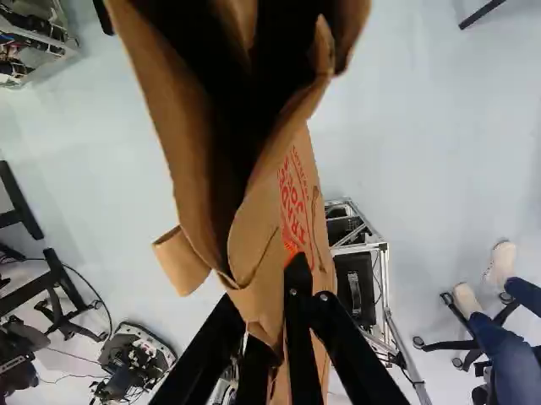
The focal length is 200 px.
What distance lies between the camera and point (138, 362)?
1594 mm

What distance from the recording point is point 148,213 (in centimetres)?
133.6

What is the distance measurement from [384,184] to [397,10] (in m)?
0.77

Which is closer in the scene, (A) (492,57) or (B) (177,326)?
(A) (492,57)

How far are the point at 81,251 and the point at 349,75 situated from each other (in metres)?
2.15

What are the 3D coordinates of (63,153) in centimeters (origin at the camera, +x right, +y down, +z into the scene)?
(-138.8, -37.1, 126.8)

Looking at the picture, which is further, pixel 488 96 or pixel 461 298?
pixel 461 298

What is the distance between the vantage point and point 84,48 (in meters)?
1.04

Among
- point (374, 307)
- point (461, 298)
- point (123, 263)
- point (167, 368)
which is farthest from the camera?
point (167, 368)

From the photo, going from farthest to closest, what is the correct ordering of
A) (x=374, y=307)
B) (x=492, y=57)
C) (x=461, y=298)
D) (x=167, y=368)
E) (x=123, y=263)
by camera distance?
(x=167, y=368) > (x=123, y=263) > (x=461, y=298) > (x=492, y=57) > (x=374, y=307)

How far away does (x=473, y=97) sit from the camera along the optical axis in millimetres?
931

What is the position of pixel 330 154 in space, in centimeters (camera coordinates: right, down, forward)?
(27.7, -29.9, 108.2)

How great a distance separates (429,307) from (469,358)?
1.469 ft

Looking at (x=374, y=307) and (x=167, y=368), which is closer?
(x=374, y=307)

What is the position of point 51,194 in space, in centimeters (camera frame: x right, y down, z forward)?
(-160.7, -11.4, 138.4)

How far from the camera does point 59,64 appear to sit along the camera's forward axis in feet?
3.54

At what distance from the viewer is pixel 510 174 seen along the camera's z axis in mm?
1025

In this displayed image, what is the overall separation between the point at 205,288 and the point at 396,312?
4.407 feet

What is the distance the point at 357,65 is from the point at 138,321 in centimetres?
237.1

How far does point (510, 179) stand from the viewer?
3.387 feet

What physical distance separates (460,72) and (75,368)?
4.05 metres

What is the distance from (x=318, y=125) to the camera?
40.99 inches

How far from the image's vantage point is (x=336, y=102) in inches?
39.28
